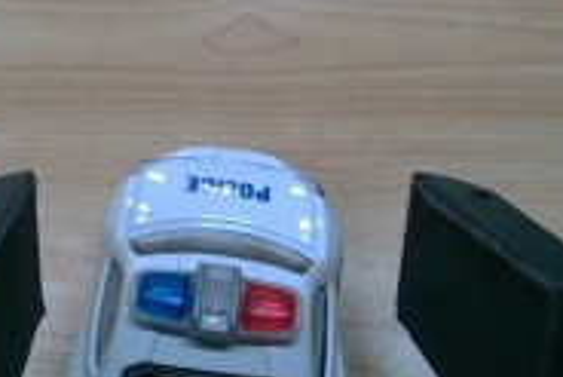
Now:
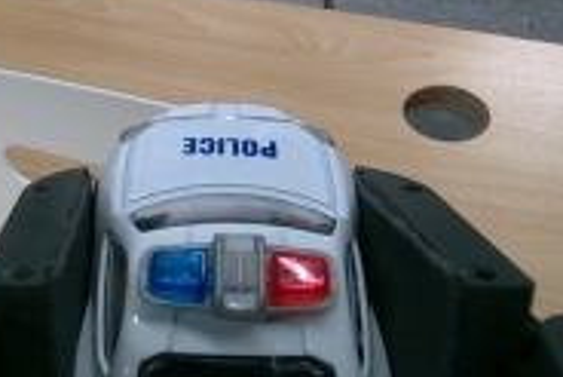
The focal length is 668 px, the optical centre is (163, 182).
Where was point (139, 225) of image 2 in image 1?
moved
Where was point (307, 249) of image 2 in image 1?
moved
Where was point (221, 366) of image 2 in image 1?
moved
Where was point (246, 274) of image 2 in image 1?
moved
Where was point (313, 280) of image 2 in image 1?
moved
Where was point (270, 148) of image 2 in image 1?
moved
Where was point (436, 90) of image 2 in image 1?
out of view
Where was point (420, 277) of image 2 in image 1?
on the gripper
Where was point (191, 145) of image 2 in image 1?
moved
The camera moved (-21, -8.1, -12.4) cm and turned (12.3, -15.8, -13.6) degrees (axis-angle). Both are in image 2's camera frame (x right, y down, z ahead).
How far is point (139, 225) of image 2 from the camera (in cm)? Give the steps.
Same point in image 1: it moved, so can't triangulate
Estimated depth ≈ 8.4 cm
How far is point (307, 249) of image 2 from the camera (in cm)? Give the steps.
Same point in image 1: it moved, so can't triangulate
Estimated depth ≈ 8.1 cm
